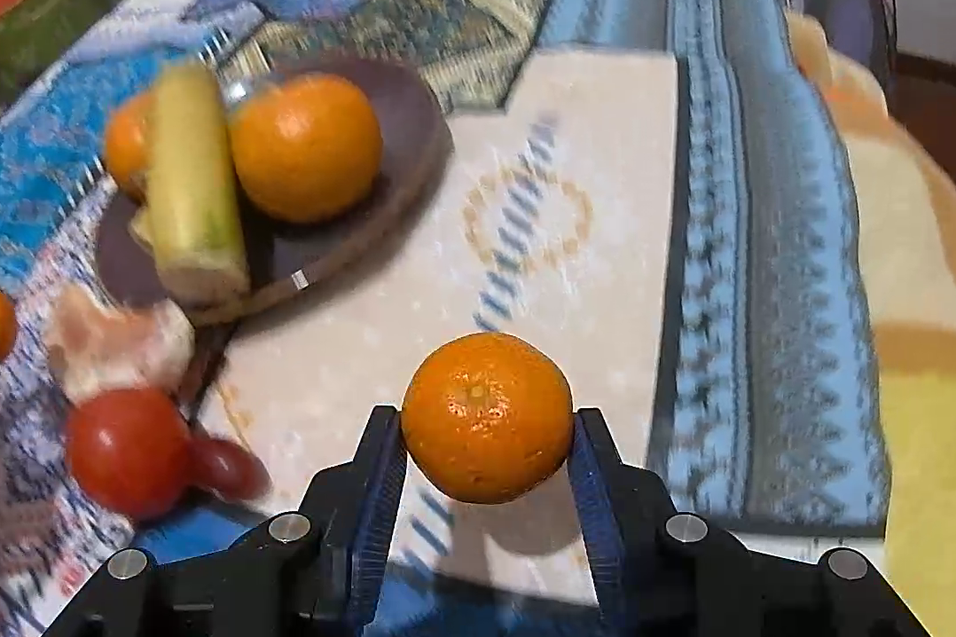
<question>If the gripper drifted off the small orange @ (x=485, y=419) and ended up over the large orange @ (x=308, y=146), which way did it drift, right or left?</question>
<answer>left</answer>
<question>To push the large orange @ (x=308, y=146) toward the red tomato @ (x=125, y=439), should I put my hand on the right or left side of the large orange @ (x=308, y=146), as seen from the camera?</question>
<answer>right</answer>
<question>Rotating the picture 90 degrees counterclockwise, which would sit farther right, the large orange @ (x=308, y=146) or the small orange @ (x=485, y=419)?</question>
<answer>the small orange</answer>
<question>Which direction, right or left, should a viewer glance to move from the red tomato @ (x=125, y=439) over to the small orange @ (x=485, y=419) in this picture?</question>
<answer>right</answer>
